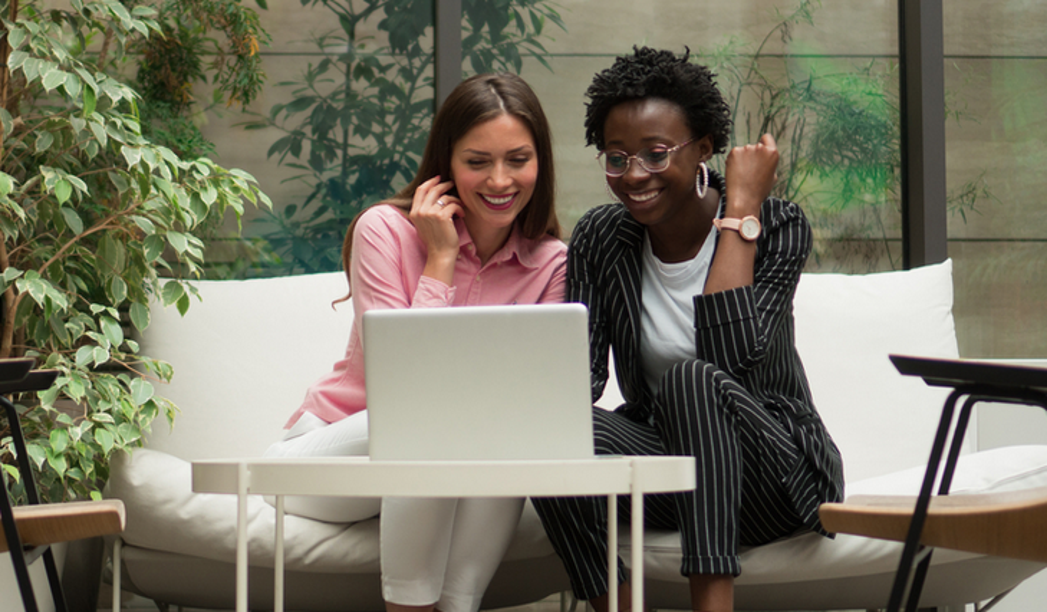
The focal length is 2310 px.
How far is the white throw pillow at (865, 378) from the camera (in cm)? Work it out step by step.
Edges: (875, 273), (875, 476)
True span ≈ 35.4 cm
Span in the image = 476 - 273 = 203 px
Depth = focal length * true span / span in the image = 2310 * 35.4 / 203 = 402.8 cm
